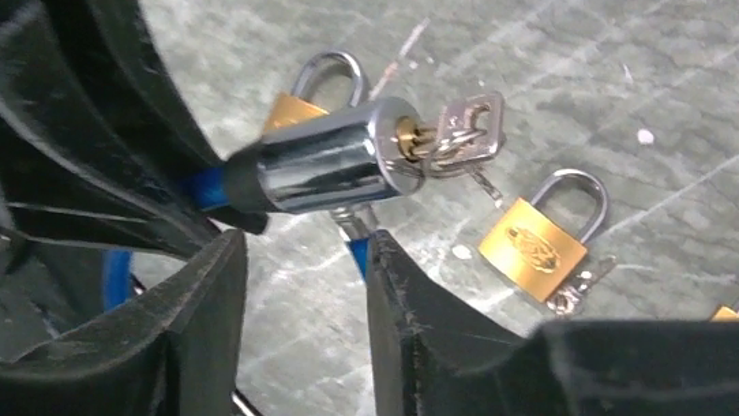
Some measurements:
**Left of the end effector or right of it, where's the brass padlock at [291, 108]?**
left

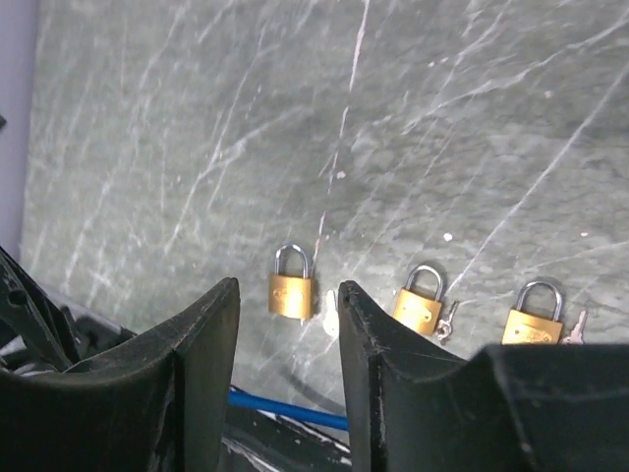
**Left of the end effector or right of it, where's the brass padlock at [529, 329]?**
right

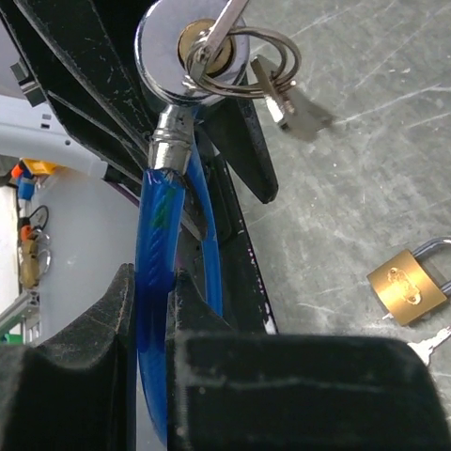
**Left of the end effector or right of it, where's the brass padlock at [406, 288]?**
right

